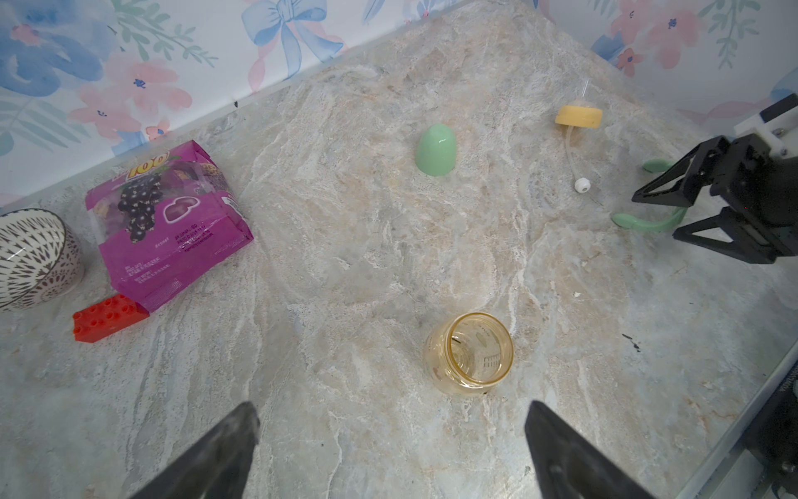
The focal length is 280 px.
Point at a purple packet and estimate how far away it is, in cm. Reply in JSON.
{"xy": [170, 226], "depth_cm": 29.8}
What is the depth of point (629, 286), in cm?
34.6
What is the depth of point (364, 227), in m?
0.377
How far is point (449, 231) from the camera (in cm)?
37.6
